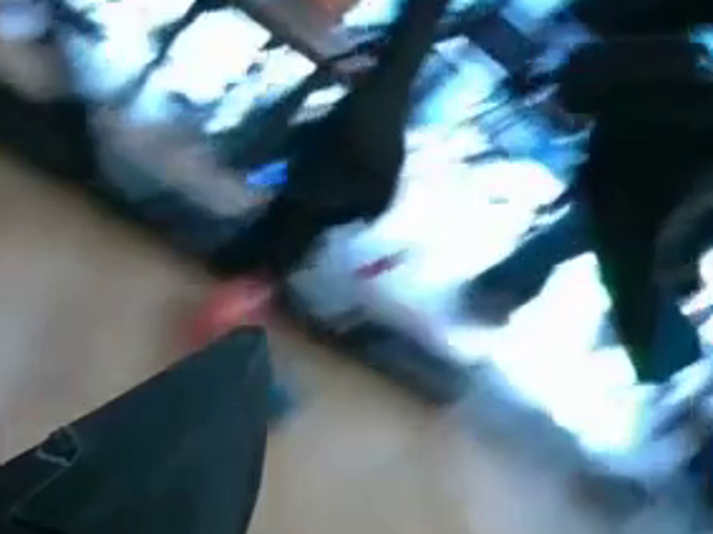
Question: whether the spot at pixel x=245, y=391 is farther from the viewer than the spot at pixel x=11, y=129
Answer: no

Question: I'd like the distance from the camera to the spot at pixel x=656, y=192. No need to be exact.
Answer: 0.31 m

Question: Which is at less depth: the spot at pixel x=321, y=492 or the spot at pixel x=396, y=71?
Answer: the spot at pixel x=321, y=492

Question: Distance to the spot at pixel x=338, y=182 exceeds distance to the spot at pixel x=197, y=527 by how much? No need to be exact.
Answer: 0.49 m

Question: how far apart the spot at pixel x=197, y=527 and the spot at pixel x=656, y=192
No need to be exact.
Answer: 0.27 m

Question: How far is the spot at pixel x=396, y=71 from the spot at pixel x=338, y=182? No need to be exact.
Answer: 0.09 m

